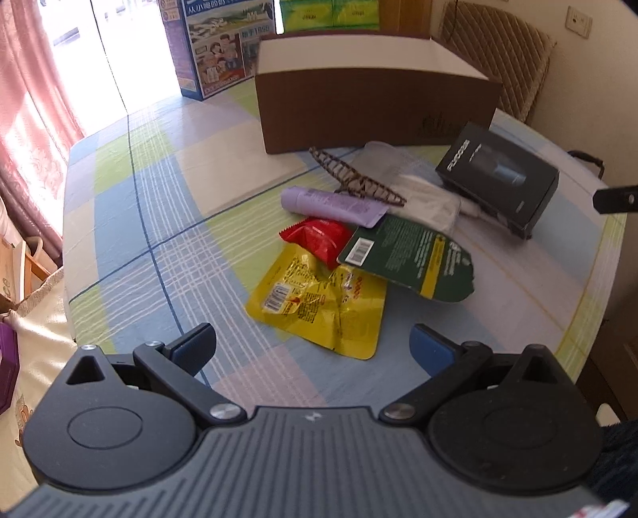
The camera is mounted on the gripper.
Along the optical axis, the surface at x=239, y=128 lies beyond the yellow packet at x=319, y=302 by 18.6cm.
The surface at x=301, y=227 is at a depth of 27.5cm.
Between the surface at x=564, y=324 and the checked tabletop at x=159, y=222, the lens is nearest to the surface at x=564, y=324.
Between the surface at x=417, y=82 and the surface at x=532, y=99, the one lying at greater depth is the surface at x=532, y=99.
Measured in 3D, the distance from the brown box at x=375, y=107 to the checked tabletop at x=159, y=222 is 29.6cm.
